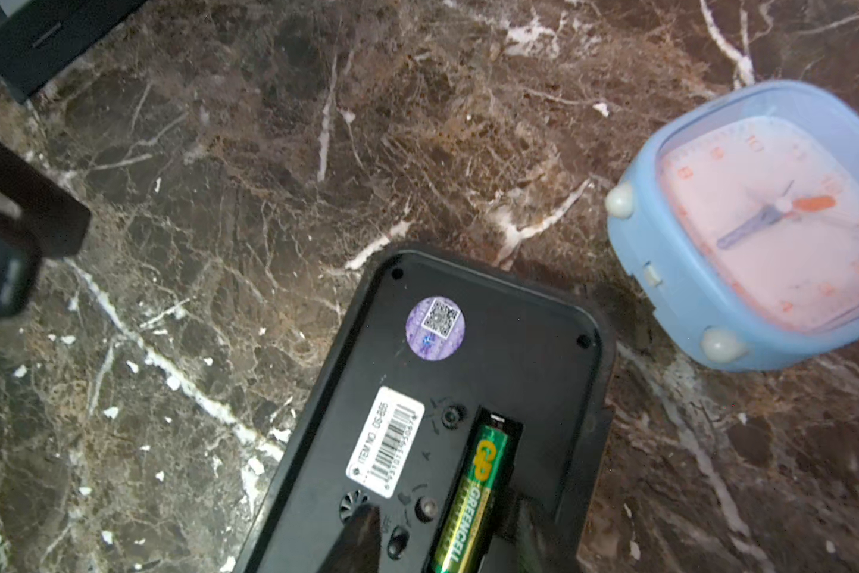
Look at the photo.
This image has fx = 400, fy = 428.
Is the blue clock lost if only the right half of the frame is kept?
no

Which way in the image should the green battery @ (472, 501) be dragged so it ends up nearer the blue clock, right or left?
right

